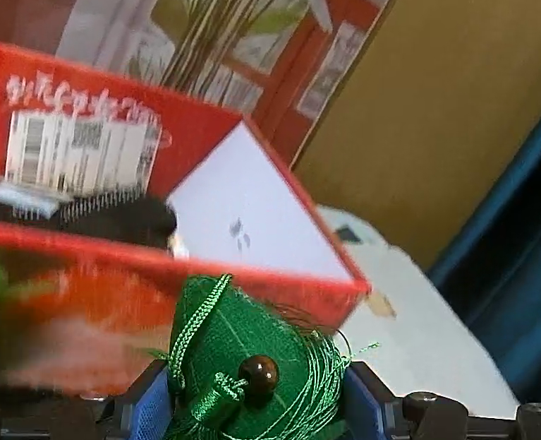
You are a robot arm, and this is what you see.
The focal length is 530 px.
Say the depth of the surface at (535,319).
57.7 centimeters
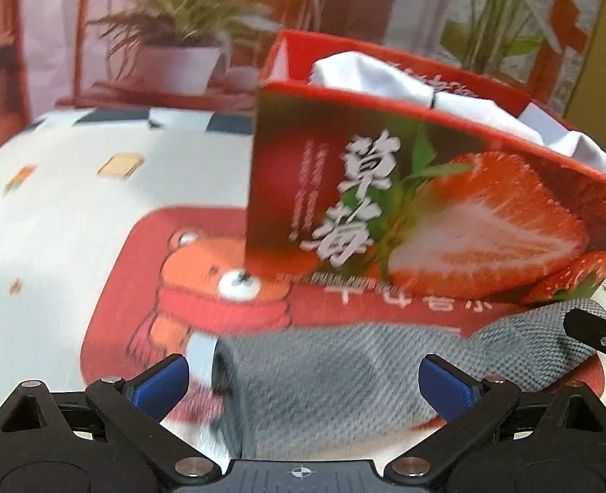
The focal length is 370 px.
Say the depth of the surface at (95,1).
42.1 centimeters
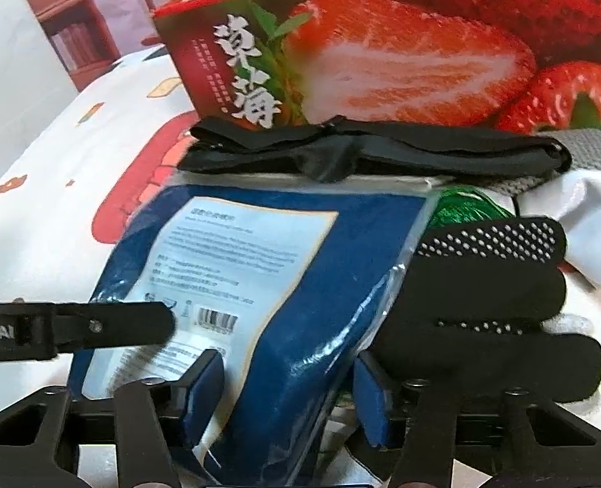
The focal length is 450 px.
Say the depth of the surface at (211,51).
29.0 centimeters
